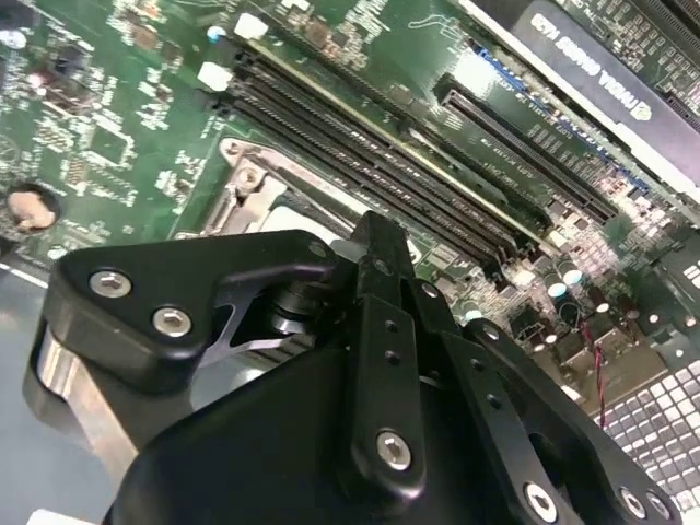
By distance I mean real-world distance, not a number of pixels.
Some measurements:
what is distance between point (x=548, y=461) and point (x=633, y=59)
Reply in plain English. The actual distance between point (x=548, y=461) and point (x=633, y=59) is close to 142 mm.
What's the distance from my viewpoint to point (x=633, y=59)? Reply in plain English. In this image, the depth of point (x=633, y=59) is roughly 153 mm.
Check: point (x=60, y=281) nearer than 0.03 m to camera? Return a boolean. False
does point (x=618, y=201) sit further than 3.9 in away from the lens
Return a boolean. True
